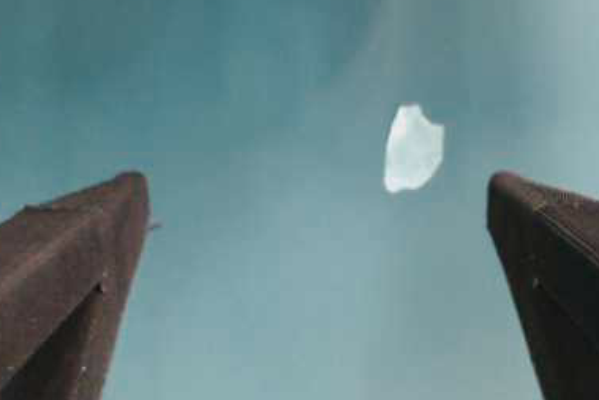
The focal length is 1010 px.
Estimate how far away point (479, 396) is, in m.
0.21
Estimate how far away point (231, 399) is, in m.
0.21
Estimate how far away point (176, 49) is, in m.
0.21
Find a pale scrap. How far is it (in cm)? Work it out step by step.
Pixel: (414, 150)
Edge pixels: (409, 191), (419, 104)
Apparent size = √((419 - 409)² + (191 - 104)²) = 88 px
True size ≈ 1.8 cm
Distance from the camera = focal length × true size / apparent size = 1010 × 1.8 / 88 = 20.7 cm
